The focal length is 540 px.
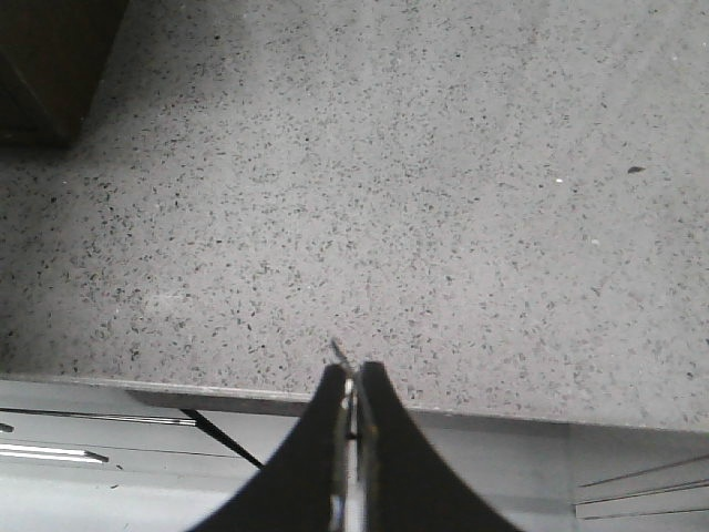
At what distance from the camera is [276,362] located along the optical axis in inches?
9.73

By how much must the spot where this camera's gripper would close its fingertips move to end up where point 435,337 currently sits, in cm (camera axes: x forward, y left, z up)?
(13.5, -3.5, -0.7)

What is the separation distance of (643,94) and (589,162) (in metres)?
0.06

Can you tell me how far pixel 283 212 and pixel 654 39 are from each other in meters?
0.26

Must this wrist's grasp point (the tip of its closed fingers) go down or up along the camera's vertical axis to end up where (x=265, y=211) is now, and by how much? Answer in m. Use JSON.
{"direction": "up", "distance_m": 0.054}

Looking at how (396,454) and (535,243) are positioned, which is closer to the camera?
(396,454)

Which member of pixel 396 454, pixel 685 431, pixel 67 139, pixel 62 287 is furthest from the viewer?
pixel 67 139

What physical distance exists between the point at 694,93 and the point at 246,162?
0.26 meters

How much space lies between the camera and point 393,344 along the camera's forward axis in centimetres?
25.1

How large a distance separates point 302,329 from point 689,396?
6.87 inches

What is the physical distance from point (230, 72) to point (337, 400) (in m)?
0.28

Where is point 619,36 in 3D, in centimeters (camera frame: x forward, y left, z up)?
(34.1, -16.3, 13.6)

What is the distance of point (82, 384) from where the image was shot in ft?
0.80

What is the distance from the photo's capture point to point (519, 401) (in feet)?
0.79

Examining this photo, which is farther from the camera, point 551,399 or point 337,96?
point 337,96

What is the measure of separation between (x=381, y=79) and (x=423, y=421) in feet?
0.65

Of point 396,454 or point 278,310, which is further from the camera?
point 278,310

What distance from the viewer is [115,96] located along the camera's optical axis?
0.32m

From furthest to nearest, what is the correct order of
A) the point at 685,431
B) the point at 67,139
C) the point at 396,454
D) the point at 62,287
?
1. the point at 67,139
2. the point at 62,287
3. the point at 685,431
4. the point at 396,454

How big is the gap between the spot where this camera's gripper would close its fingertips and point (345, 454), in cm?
2.9

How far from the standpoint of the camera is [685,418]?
0.24 m

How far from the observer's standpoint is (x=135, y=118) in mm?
310

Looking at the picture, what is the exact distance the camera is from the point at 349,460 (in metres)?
0.09

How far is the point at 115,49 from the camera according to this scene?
1.097ft

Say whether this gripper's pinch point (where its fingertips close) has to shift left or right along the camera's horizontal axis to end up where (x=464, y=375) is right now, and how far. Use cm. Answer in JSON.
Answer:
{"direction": "right", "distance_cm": 4.7}

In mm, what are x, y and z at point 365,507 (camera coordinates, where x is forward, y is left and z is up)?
(72, -1, -33)

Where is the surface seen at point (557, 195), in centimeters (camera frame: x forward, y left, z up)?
(28.8, -10.5, 3.1)
